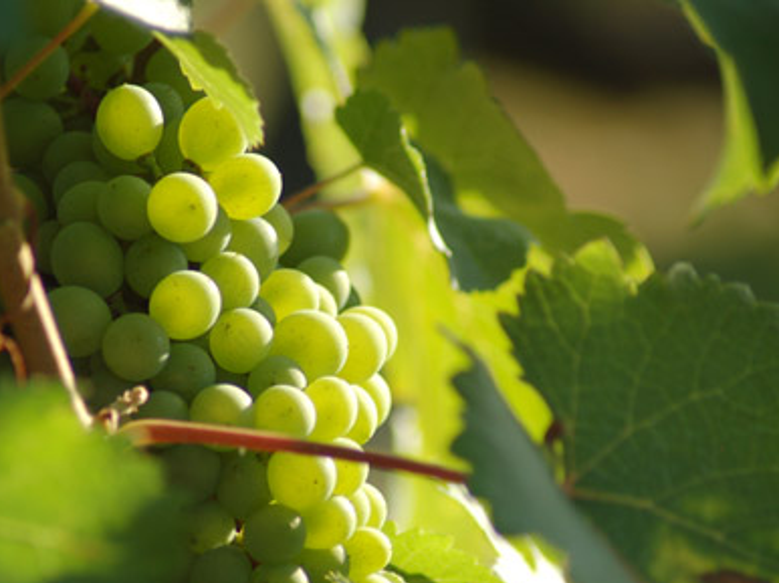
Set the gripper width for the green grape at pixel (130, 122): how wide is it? 0.5 in
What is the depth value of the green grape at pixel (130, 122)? 15.9 in
